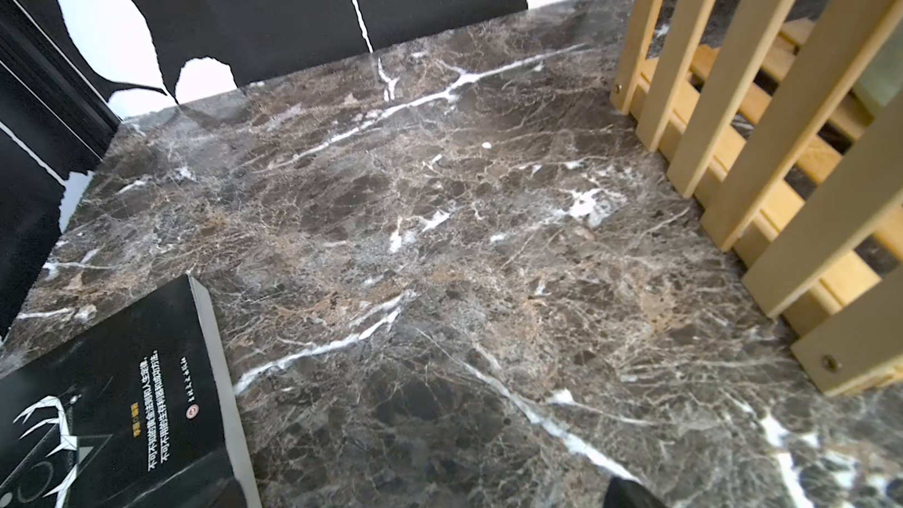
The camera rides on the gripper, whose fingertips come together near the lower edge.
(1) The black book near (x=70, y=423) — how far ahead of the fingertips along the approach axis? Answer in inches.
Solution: 3.2
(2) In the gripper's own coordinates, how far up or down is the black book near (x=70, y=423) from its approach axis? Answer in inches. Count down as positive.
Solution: 2.4
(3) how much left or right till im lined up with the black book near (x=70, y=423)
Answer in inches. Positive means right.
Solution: -7.2
